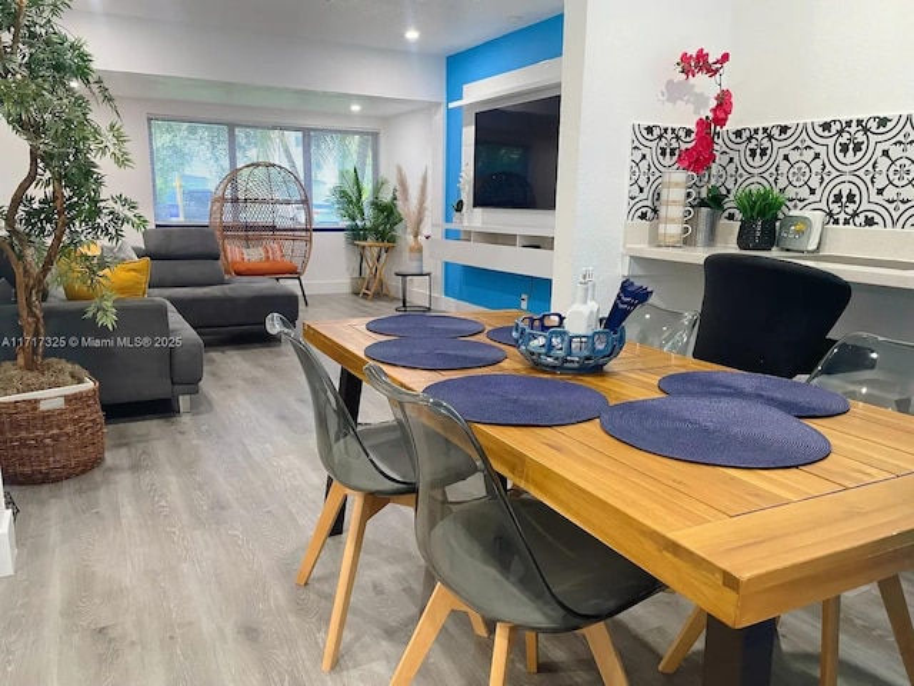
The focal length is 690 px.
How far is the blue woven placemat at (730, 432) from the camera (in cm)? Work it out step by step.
Endpoints: (599, 423), (829, 441)
True size ≈ 38.6 cm
Apparent size = √((829 − 599)² + (441 − 423)²) = 231 px
Depth = focal length × true size / apparent size = 690 × 38.6 / 231 = 115.3 cm
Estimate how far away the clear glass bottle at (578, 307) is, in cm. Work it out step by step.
Endpoints: (580, 281), (579, 334)
True size ≈ 12.0 cm
Apparent size = √((580 − 579)² + (334 − 281)²) = 53 px
Depth = focal length × true size / apparent size = 690 × 12.0 / 53 = 156.2 cm
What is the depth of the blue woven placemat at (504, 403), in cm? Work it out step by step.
Endpoints: (424, 393), (608, 403)
True size ≈ 35.7 cm
Apparent size = √((608 − 424)² + (403 − 393)²) = 184 px
Depth = focal length × true size / apparent size = 690 × 35.7 / 184 = 133.9 cm
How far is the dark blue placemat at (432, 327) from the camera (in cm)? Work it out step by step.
Endpoints: (366, 324), (483, 325)
True size ≈ 34.8 cm
Apparent size = √((483 − 366)² + (325 − 324)²) = 117 px
Depth = focal length × true size / apparent size = 690 × 34.8 / 117 = 205.2 cm
